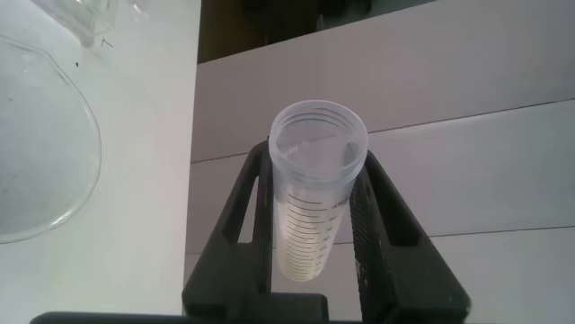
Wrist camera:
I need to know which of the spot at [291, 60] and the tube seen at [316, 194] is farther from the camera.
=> For the spot at [291, 60] versus the tube seen at [316, 194], the deeper object is the spot at [291, 60].
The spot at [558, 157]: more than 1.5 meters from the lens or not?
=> no
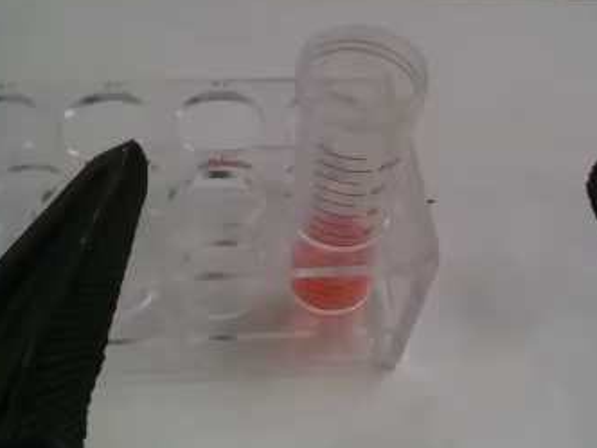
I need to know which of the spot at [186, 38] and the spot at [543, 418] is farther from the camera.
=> For the spot at [186, 38] versus the spot at [543, 418], the deeper object is the spot at [186, 38].
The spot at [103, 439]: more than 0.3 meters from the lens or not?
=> no
